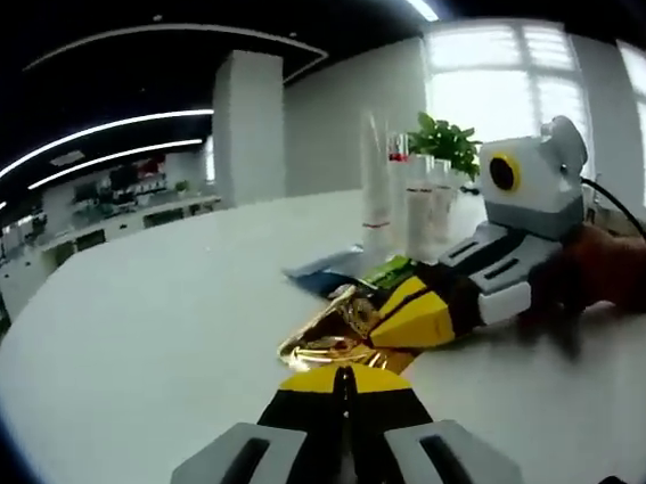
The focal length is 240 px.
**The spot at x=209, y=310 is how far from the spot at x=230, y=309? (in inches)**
~0.8 inches

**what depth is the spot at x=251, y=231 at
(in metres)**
Depth: 0.473 metres.

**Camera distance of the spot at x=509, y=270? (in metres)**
Looks like 0.103 metres.

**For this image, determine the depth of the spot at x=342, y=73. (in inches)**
Approximately 106.4 inches.

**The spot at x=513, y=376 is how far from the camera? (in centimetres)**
Around 8.7 centimetres.

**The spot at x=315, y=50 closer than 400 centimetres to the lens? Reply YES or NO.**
YES

